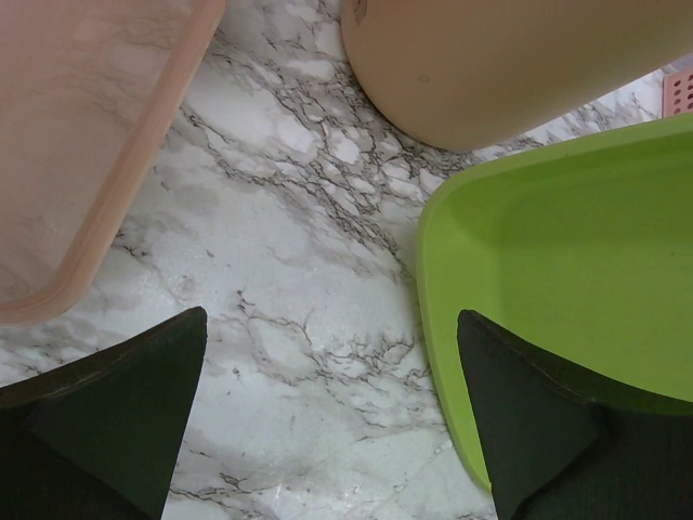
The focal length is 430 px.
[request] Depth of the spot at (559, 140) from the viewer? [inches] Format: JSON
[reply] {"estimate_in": 18.4}
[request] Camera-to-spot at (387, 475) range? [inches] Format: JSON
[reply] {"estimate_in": 12.7}
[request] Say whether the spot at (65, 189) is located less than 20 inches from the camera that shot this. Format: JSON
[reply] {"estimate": true}
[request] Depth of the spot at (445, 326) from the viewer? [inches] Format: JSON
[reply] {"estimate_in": 13.0}
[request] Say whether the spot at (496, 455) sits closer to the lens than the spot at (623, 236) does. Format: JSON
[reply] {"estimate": true}
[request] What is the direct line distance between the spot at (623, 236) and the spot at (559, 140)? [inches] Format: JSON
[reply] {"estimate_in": 9.5}
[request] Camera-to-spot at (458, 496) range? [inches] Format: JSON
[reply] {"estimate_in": 13.6}
